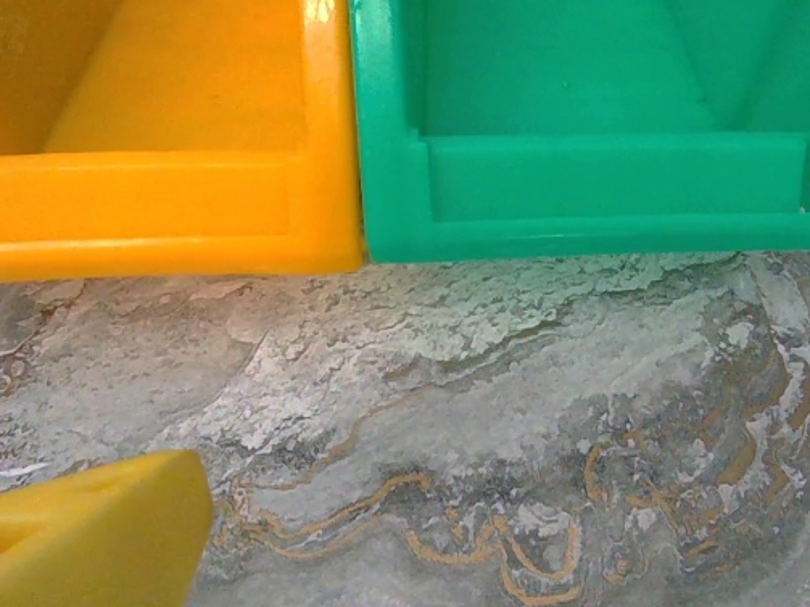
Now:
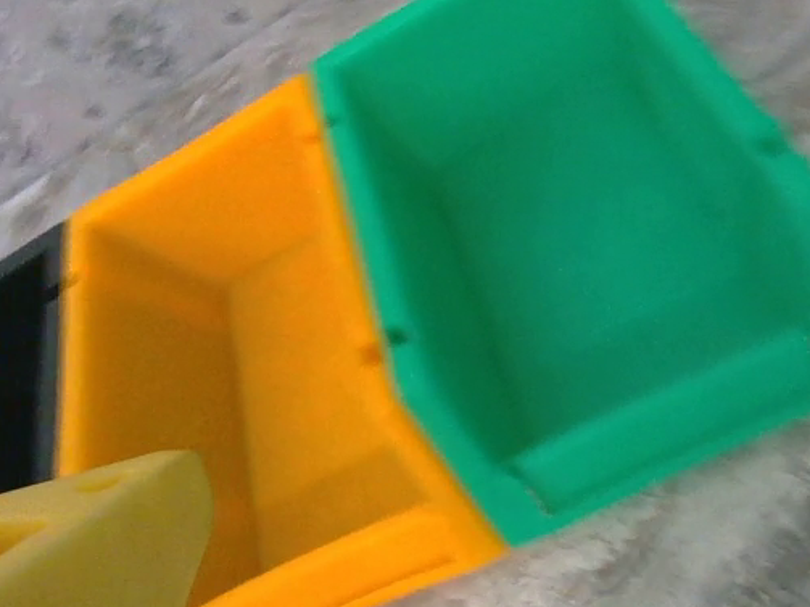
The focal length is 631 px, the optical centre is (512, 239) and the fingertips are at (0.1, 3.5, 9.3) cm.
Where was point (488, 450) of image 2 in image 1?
[408, 109]
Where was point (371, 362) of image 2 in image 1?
out of view
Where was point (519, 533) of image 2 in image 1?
[388, 225]
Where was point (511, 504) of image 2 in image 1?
[399, 179]
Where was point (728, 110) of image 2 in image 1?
out of view
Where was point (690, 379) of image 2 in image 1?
[664, 134]
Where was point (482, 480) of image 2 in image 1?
[388, 133]
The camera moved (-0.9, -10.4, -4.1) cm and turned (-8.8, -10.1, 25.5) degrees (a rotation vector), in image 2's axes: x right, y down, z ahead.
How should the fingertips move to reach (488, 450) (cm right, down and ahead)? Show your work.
Same point in image 1: (408, 109)
Lens distortion: small
Corrected for the turn = (408, 109) rotated by (8.8, 10.1, -25.5) degrees = (447, 46)
Disparity in y = 46 - 450 = -404 px
Pixels from centre = 46 - 239 = -193 px
Depth = (focal length * move down - pixels from centre * move ahead) / disparity = (631 * (-10.4) - (-193) * (-4.1)) / (-404) = (-6562.4 - 791.3) / (-404) = -7353.7 / (-404) = 18.2 cm
Right of the camera = (x - centre x) * depth / focal length = (488 - 512) * 18.2 / 631 = -0.7 cm
Down from the camera = (y - centre y) * depth / focal length = (450 - 239) * 18.2 / 631 = 6.1 cm
From the fingertips = (right, down, depth) - fingertips = (-0.7, 6.1, 18.2) - (0.1, 3.5, 9.3) = (-0.8, 2.6, 8.9) cm
Is that point where the fingertips would close? no
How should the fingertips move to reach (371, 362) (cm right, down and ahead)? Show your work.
Same point in image 1: out of view, so can't triangulate
Depth: about 17.7 cm
Right of the camera = (x - centre x) * depth / focal length = (371 - 512) * 17.7 / 631 = -4.0 cm
Down from the camera = (y - centre y) * depth / focal length = (362 - 239) * 17.7 / 631 = 3.5 cm
From the fingertips = (right, down, depth) - fingertips = (-4.0, 3.5, 17.7) - (0.1, 3.5, 9.3) = (-4.1, 0.0, 8.4) cm
Is that point where the fingertips would close? no
